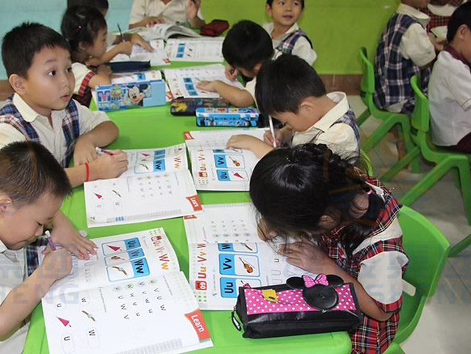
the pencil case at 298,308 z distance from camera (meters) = 1.15
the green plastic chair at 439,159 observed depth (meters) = 2.20
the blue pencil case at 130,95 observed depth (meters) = 1.88
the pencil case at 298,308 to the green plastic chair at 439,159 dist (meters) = 1.26
